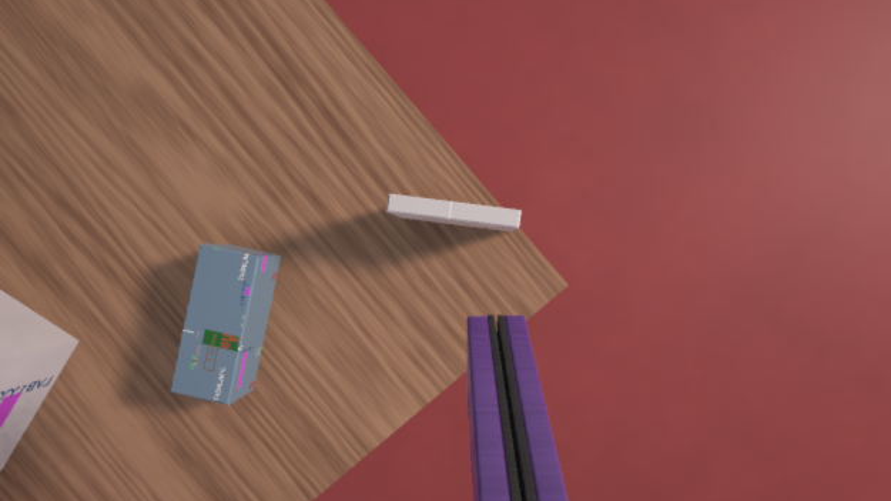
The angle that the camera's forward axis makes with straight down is 4°.
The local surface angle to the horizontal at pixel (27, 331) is 90°.
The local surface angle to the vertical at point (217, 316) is 90°.
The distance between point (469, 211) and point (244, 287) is 12.0 cm.
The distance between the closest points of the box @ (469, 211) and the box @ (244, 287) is 7.0 cm.
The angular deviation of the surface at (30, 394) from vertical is 0°.
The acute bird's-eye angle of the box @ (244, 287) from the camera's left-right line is 78°.
